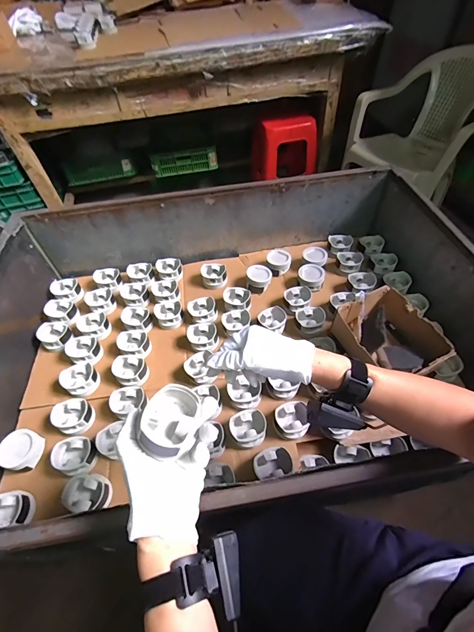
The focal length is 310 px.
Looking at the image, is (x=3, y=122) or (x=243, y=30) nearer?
(x=3, y=122)

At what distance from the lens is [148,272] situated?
0.957 metres

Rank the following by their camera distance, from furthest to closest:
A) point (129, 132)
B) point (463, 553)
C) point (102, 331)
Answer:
point (129, 132)
point (102, 331)
point (463, 553)

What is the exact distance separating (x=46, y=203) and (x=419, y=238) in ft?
5.469

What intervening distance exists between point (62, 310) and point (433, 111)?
182.0 centimetres

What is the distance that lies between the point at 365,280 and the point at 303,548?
67.9cm

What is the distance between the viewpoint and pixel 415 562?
417mm

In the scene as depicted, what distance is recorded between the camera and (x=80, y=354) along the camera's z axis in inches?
30.76

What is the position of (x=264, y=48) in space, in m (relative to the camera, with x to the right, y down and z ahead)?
(0.109, -1.069, 1.238)

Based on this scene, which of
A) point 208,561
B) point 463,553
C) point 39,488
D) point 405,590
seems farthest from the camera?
point 39,488

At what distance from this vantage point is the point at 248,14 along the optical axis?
1410mm

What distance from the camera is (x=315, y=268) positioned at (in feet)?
2.974

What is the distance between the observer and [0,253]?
74.2cm

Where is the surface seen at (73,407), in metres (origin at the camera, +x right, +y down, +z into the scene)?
(-0.370, 0.209, 0.703)

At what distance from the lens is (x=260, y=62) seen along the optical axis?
127.9cm

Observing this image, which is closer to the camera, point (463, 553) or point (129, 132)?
point (463, 553)

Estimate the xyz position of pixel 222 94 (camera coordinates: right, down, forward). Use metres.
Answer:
(-0.062, -0.980, 1.373)

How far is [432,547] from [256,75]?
5.397 feet

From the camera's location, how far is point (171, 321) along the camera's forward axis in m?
0.849

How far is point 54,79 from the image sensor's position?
1169 millimetres

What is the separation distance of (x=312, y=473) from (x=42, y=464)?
0.585m

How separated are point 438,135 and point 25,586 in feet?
7.650
